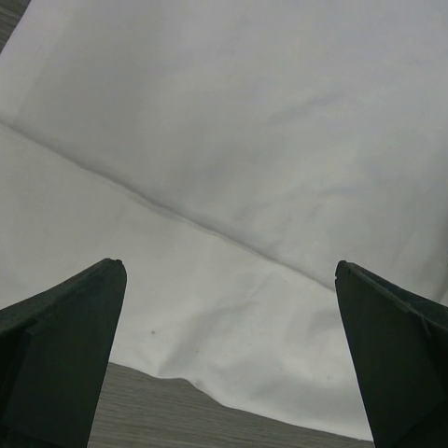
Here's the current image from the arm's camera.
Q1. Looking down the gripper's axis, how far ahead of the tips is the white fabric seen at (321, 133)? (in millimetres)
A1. The white fabric seen at (321, 133) is 139 mm ahead.

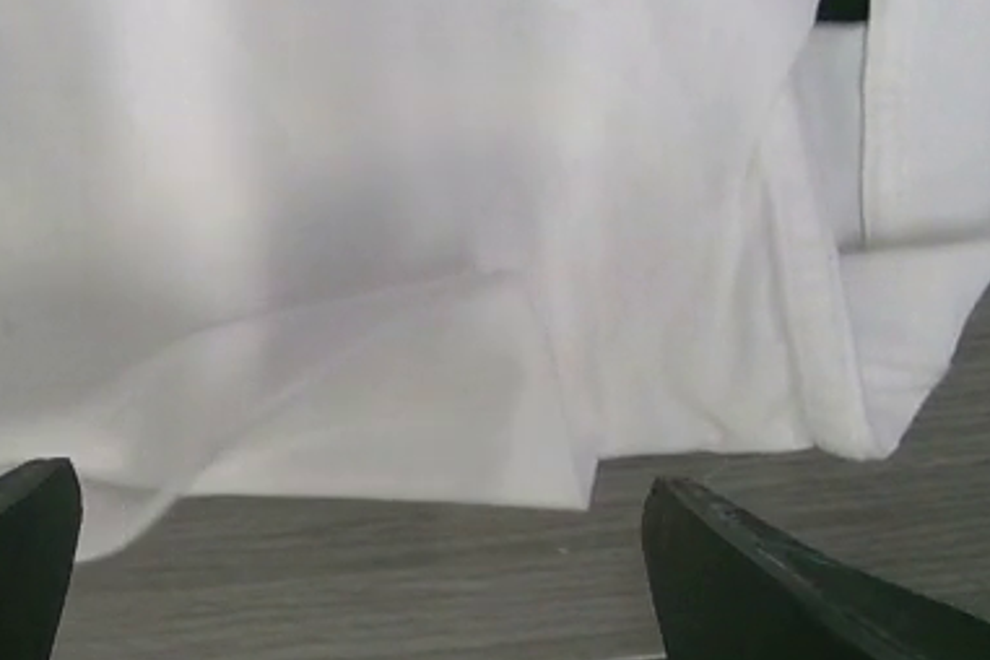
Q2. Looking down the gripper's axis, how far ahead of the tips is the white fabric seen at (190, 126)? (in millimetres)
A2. The white fabric seen at (190, 126) is 89 mm ahead.

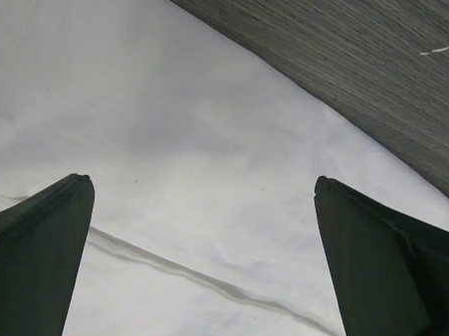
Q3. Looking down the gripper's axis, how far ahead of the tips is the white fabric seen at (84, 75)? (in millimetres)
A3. The white fabric seen at (84, 75) is 66 mm ahead.

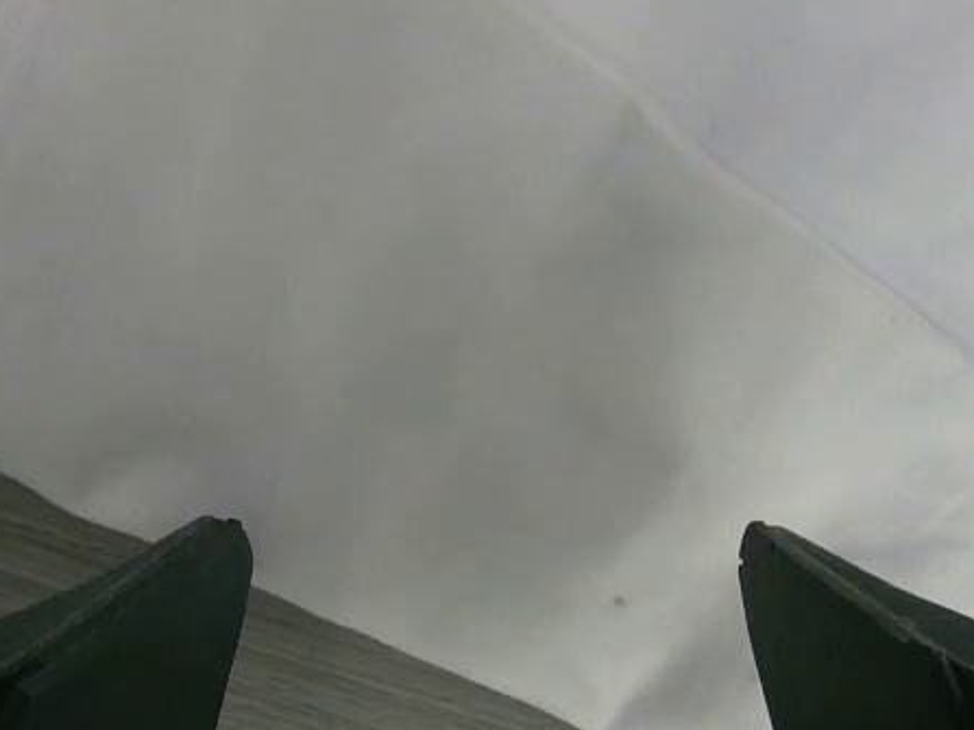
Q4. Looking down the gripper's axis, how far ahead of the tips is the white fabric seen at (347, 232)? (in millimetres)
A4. The white fabric seen at (347, 232) is 41 mm ahead.

